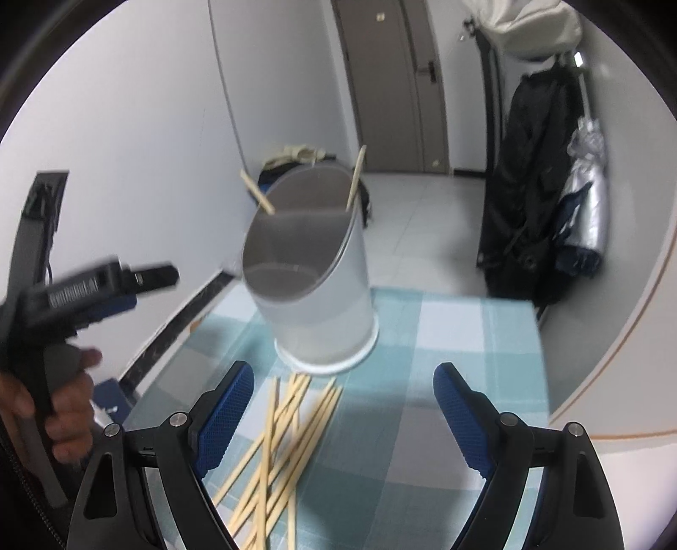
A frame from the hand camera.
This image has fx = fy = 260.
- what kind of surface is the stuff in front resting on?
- a table with a blue and white checked cloth
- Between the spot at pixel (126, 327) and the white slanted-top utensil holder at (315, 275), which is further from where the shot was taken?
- The spot at pixel (126, 327).
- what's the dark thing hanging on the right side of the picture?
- a black coat or jacket
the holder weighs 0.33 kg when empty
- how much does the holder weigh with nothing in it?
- 0.33 kg
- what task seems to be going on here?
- chopsticks are being put into a slanted-top holder.
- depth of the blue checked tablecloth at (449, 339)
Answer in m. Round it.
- 0.27 metres.
